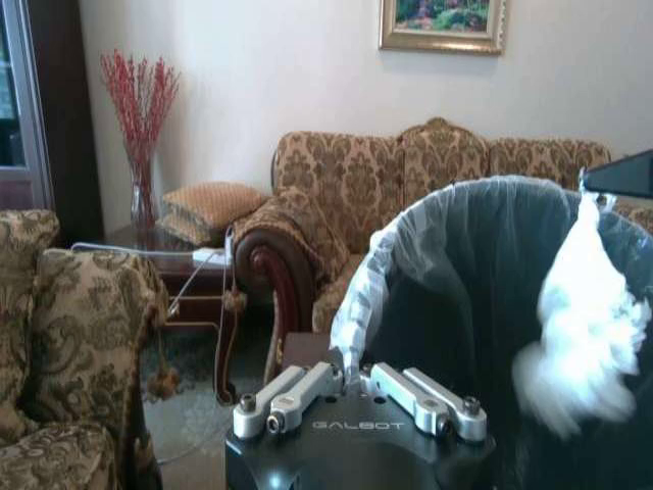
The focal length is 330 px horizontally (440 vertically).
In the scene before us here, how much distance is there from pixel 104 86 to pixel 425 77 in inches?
80.12

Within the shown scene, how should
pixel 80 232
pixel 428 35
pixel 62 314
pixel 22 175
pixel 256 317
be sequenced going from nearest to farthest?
pixel 62 314 < pixel 256 317 < pixel 22 175 < pixel 80 232 < pixel 428 35

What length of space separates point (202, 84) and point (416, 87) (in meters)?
1.382

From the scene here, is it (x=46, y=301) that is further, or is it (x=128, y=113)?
(x=128, y=113)

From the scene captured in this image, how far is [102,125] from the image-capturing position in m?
2.077

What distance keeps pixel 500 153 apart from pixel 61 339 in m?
2.159

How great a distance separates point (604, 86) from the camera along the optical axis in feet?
7.420

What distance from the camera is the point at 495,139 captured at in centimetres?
206.1

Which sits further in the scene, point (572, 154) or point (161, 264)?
point (572, 154)

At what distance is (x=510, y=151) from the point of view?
2.009 metres

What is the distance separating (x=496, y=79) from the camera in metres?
2.219

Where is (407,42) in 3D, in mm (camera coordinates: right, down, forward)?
(501, -1002, 2142)

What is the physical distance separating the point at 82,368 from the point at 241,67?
1.690 m

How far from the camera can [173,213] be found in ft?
5.785

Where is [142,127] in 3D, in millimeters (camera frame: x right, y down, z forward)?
(-1099, -535, 1937)

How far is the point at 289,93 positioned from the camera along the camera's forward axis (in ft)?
7.011

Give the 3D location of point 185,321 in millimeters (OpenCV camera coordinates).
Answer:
(-632, 236, 1446)

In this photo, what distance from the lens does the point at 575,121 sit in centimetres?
228.7

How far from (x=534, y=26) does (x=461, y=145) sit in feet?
2.819

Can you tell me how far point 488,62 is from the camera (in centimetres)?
220.5

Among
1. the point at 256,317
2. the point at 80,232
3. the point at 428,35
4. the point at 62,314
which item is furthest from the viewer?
the point at 428,35

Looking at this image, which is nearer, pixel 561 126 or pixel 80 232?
pixel 80 232

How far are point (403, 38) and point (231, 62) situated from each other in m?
1.107
